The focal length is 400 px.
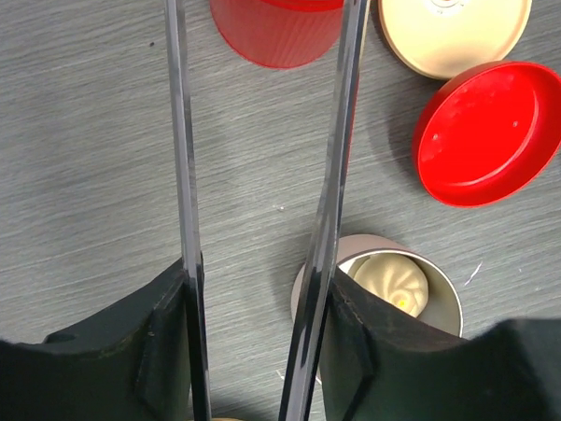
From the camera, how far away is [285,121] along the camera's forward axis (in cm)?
31.5

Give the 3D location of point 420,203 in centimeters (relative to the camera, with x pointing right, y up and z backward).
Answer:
(11.5, 0.5, -33.7)

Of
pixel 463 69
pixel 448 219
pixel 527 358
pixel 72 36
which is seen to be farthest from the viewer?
pixel 448 219

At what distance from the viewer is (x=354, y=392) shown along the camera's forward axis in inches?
3.15

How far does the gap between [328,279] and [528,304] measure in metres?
0.328

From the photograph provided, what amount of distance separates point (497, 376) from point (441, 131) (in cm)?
29.8

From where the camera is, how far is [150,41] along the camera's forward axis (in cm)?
29.5

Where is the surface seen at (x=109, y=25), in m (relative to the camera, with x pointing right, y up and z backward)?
(-0.126, 0.136, -0.290)

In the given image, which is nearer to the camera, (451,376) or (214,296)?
(451,376)

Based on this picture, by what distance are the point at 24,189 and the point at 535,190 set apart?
413 millimetres

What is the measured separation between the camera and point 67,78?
0.957 feet

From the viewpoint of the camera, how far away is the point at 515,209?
0.347 meters

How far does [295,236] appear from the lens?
32.9 cm

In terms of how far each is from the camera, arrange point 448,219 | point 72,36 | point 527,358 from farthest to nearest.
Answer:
1. point 448,219
2. point 72,36
3. point 527,358

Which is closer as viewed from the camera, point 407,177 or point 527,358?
point 527,358

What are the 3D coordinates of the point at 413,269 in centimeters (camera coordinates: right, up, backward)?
(10.0, -4.5, -30.9)

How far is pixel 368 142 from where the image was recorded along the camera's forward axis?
32.4cm

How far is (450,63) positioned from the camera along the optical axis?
1.025 feet

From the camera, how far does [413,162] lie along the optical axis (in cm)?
30.3

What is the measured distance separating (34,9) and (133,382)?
0.317 m

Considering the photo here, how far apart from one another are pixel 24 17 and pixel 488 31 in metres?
0.344

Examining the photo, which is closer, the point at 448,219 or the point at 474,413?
the point at 474,413

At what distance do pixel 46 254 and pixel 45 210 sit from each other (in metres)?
0.035
